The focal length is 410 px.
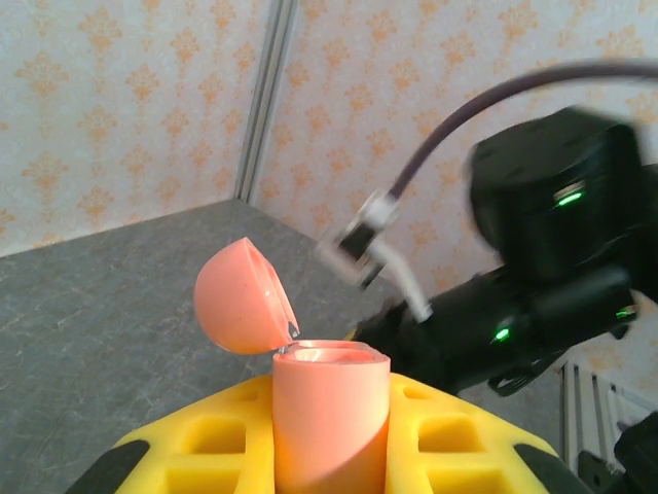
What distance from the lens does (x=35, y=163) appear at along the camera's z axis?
0.528m

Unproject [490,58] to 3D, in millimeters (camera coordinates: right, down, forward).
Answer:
(264, -299, 633)

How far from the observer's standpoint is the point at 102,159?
60.8cm

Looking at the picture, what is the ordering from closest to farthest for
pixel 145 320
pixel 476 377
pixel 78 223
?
pixel 476 377 → pixel 145 320 → pixel 78 223

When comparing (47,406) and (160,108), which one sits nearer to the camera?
(47,406)

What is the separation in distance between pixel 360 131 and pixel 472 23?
0.827ft

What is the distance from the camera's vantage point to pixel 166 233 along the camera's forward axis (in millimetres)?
683

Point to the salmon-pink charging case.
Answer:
(329,412)

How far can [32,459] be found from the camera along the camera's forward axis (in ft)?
1.065

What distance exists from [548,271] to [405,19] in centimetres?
62.7

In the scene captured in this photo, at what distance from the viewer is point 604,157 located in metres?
0.173

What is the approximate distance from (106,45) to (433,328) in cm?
56.9

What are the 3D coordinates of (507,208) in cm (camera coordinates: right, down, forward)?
(8.2, -1.8, 18.0)

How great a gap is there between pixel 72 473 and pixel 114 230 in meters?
0.404

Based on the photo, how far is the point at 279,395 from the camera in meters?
0.067

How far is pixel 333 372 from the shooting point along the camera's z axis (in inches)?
2.46

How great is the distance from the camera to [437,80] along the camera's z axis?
0.680 metres

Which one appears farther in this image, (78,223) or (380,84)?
(380,84)
